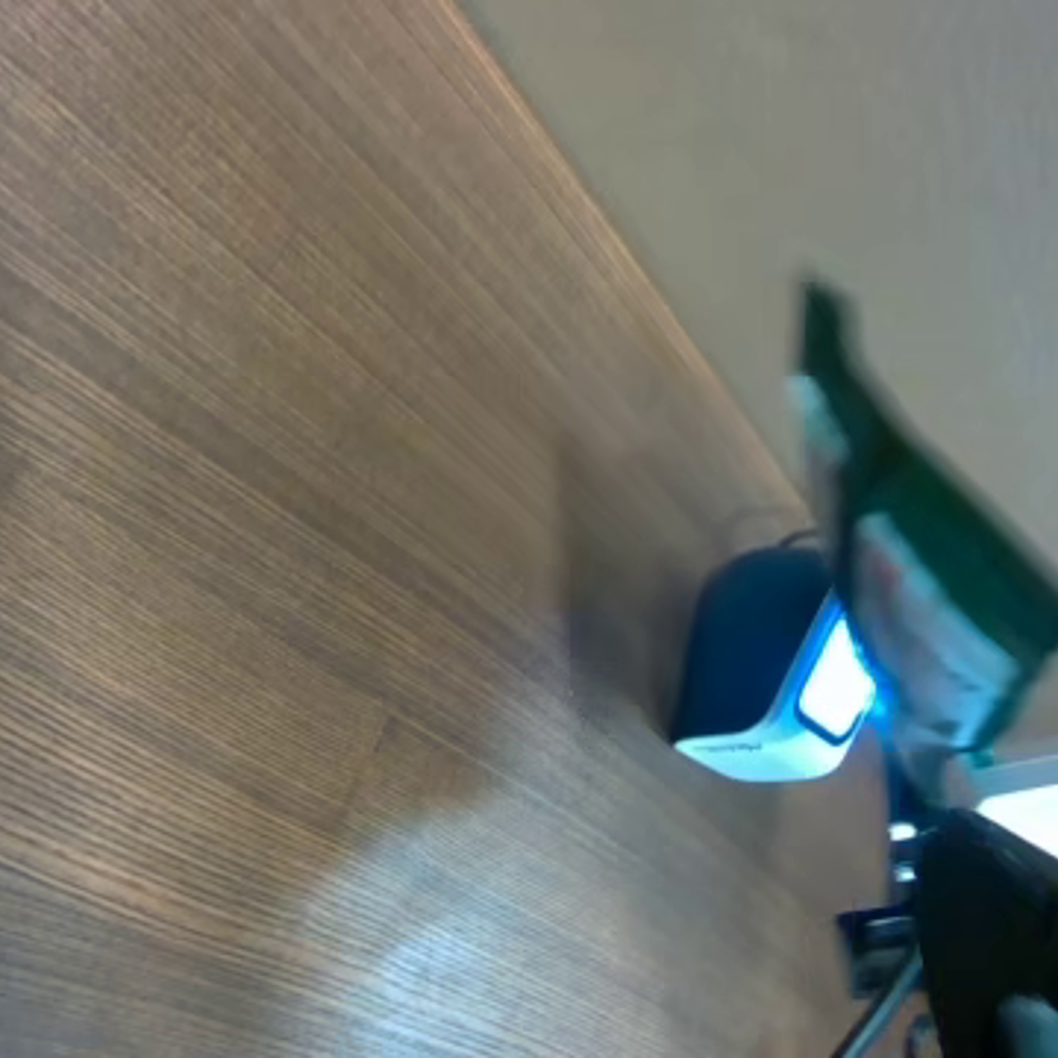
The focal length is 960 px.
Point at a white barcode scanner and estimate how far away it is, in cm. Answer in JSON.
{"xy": [777, 680], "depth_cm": 46.2}
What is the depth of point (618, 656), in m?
0.47
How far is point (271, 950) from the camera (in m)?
0.32
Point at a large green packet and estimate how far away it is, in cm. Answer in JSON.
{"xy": [962, 606], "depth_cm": 26.3}
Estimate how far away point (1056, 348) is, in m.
0.46
